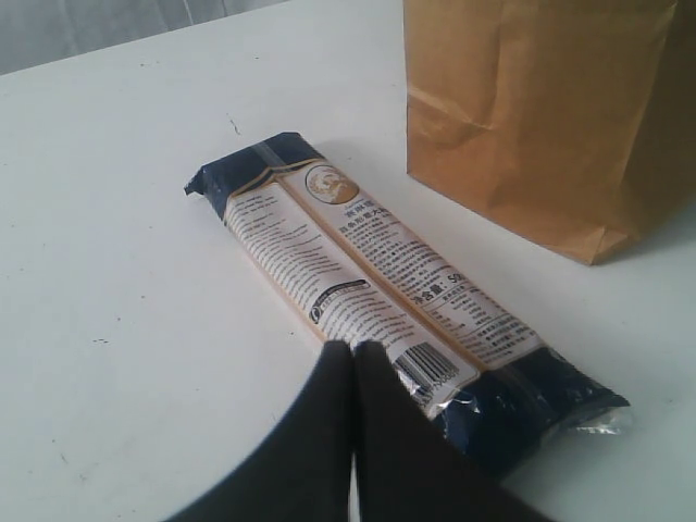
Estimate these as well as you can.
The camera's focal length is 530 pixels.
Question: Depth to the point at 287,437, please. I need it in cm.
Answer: Somewhere near 7.8 cm.

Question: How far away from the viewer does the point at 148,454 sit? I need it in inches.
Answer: 9.6 in.

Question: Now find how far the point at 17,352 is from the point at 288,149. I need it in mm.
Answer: Roughly 202 mm.

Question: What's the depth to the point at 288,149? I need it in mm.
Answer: 371 mm, roughly.

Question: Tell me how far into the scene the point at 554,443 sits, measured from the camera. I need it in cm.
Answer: Estimated at 22.6 cm.

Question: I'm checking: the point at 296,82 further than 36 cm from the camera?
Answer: Yes.

